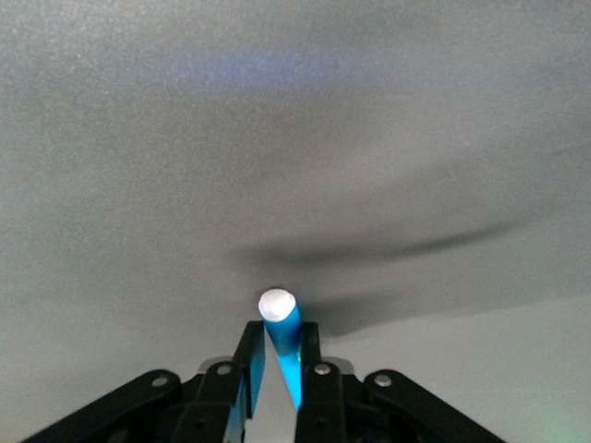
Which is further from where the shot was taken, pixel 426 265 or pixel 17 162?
pixel 426 265

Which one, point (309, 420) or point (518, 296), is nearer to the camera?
point (309, 420)

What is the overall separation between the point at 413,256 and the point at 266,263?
0.188 ft

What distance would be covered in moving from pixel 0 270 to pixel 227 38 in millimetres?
135

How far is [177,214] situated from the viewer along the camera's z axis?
0.422 ft

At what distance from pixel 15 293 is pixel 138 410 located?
9.9 centimetres

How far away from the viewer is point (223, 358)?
0.18m

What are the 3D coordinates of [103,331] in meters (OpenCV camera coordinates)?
(-0.092, 0.052, 0.169)

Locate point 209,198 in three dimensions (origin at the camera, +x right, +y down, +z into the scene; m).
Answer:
(-0.031, -0.008, 0.124)

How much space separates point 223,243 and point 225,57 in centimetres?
6.6

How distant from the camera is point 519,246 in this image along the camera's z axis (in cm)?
13.5

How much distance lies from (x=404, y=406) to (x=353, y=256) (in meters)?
0.06

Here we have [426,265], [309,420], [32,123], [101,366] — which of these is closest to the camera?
[309,420]

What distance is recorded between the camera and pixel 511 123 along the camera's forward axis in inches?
4.21

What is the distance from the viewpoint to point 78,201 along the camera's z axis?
12.6 centimetres

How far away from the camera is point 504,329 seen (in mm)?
164

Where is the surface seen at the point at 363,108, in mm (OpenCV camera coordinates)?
(19, -34, 105)

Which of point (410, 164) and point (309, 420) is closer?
point (309, 420)

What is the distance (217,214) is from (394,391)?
0.08 m

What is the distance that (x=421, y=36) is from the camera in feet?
0.31

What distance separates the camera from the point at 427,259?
139 millimetres

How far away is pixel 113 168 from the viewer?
0.386 feet

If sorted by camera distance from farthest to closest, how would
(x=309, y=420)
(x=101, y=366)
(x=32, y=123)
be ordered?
(x=101, y=366), (x=32, y=123), (x=309, y=420)
